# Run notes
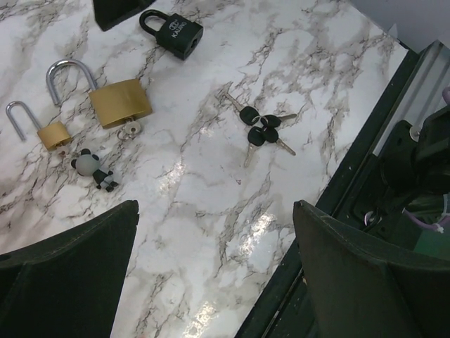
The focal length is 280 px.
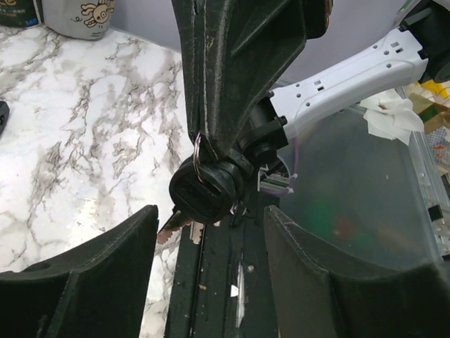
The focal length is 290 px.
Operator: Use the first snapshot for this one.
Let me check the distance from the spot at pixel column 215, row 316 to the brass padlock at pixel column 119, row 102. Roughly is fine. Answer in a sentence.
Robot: I'd say 292 mm.
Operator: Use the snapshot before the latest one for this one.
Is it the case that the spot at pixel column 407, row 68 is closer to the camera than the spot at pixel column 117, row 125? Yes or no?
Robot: no
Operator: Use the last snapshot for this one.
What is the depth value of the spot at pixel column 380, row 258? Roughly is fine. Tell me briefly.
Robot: Estimated at 540 mm.
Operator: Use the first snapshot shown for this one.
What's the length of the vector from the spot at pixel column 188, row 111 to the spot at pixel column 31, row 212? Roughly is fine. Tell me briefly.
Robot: 229 mm or so.
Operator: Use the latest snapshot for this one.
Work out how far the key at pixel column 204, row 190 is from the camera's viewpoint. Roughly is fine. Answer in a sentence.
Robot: That's 115 mm.
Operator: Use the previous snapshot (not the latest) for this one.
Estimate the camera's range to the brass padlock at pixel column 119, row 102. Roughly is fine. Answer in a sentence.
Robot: It's roughly 351 mm from the lens.
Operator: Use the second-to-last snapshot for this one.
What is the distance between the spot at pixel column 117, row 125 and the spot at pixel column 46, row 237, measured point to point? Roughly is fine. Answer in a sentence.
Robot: They're about 157 mm apart.
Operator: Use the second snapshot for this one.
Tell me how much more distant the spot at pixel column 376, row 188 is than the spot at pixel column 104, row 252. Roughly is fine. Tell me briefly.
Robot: Estimated 548 mm.
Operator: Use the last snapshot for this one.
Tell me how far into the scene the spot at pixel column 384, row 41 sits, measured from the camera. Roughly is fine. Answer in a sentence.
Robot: The camera is 382 mm from the spot at pixel column 384, row 41.
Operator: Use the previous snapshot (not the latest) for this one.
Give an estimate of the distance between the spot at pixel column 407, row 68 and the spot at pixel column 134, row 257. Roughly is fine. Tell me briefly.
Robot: About 572 mm apart.
